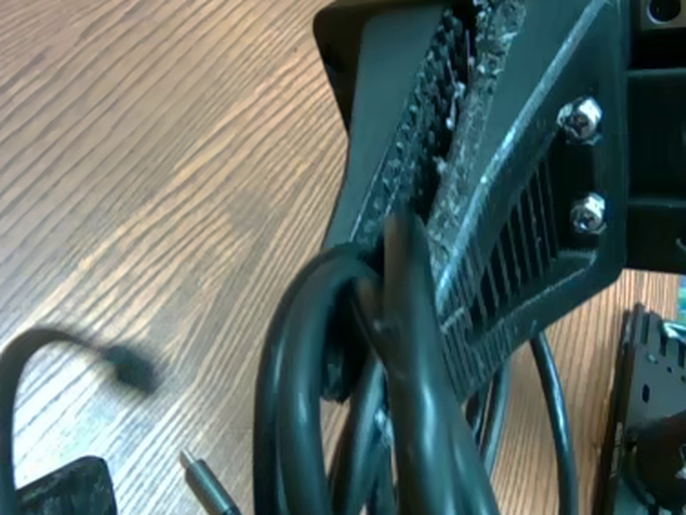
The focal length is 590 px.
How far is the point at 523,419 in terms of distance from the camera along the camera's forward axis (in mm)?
404

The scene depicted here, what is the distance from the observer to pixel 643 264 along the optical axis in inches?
5.16

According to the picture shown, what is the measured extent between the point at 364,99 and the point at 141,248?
0.298 m

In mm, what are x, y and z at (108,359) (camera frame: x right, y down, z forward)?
(-127, 56, 338)

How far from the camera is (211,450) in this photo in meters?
0.329

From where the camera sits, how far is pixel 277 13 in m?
0.544

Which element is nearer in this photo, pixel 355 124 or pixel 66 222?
pixel 355 124

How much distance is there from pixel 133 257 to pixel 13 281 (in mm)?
63

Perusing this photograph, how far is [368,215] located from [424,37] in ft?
0.130

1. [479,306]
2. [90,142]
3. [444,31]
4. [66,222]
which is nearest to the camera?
[479,306]

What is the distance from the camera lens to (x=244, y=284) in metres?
0.390

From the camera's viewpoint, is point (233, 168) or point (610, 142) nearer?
point (610, 142)

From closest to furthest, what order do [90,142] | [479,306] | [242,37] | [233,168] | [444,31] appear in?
[479,306], [444,31], [90,142], [233,168], [242,37]

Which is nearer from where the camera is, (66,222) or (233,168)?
(66,222)

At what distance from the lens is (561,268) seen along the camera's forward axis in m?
0.114

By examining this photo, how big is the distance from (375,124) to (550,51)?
1.26 inches

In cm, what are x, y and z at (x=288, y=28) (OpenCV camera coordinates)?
(-4.6, -20.2, 53.9)

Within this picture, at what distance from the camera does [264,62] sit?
0.506m

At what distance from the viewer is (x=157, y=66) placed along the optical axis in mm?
463

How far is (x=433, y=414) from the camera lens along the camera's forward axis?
0.207 ft

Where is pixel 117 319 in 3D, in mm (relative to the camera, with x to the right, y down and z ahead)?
(-127, 36, 352)

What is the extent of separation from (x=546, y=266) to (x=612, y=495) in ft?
1.071

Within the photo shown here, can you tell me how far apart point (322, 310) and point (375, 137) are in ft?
0.130
